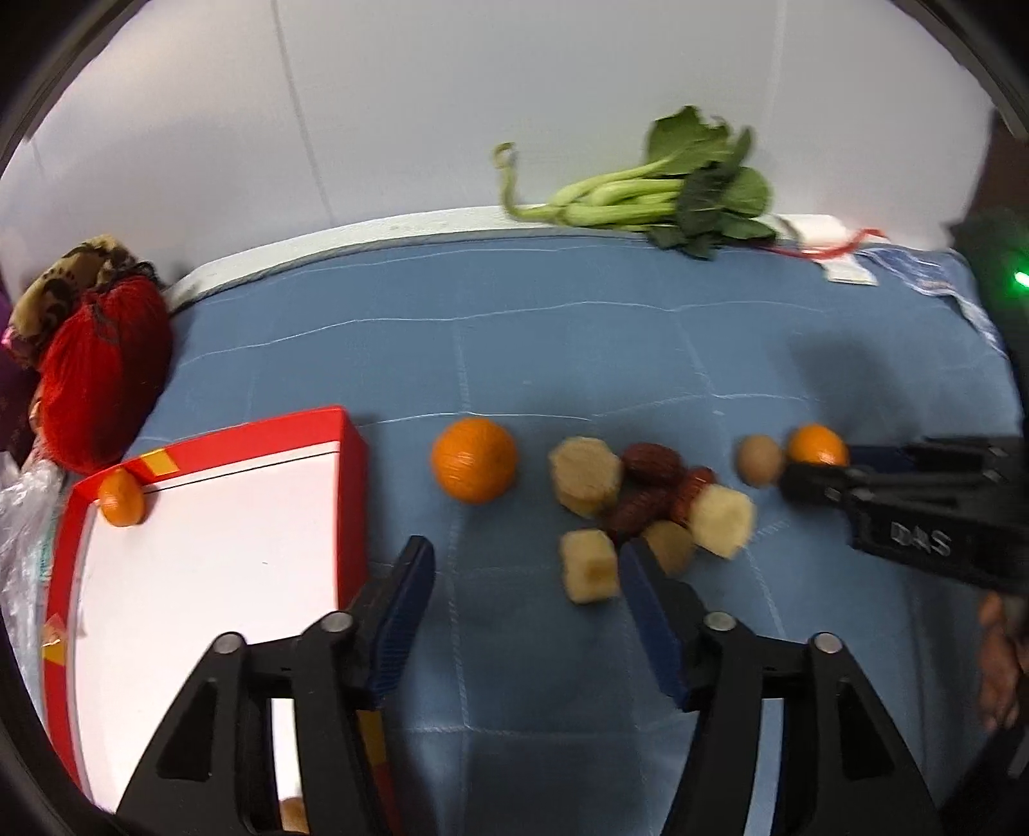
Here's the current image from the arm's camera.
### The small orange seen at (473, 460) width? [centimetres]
3.5

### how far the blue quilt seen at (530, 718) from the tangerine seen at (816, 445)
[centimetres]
16.8

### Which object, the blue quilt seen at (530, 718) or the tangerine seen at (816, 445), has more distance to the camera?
tangerine

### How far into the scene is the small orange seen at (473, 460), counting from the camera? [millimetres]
150

